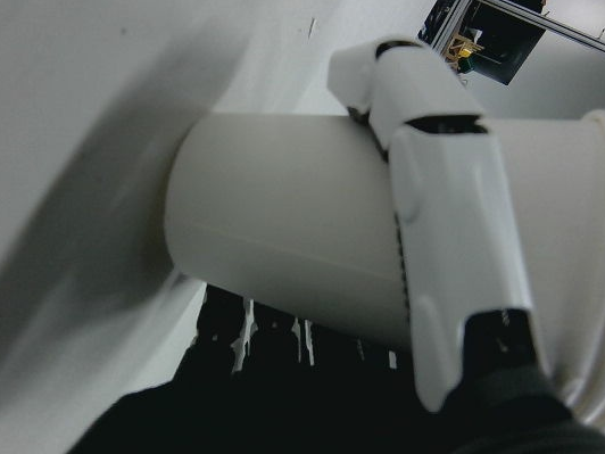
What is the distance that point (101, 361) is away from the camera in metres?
0.171

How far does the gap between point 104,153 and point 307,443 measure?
7.5cm

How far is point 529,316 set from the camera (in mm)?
77

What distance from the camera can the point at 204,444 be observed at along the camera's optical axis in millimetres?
84

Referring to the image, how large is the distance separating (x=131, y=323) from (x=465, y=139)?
5.24 inches

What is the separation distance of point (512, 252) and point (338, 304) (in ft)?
0.159

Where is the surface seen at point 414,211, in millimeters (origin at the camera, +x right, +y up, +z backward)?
(18, 3, -87)

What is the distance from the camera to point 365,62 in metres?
0.118

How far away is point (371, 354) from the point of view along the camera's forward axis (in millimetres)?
136

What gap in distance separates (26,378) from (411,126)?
0.362 feet

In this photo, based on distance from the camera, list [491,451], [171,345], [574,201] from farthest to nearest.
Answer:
1. [171,345]
2. [574,201]
3. [491,451]

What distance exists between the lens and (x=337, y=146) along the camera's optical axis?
0.406ft

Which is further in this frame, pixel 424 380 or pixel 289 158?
pixel 289 158

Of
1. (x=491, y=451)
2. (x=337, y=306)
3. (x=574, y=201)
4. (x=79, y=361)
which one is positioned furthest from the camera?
(x=79, y=361)

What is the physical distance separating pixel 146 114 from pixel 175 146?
0.074 feet

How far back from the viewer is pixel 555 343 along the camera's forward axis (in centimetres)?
10.1

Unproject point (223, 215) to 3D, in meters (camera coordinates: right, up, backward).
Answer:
(-0.020, 0.003, -0.135)

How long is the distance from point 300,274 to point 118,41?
6.3 cm

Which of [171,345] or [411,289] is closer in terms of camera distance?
[411,289]

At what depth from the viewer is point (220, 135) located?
0.143 meters

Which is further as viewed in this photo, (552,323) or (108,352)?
(108,352)

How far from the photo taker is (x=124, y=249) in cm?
14.7

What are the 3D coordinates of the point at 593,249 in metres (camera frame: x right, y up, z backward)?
(0.053, -0.004, -0.099)
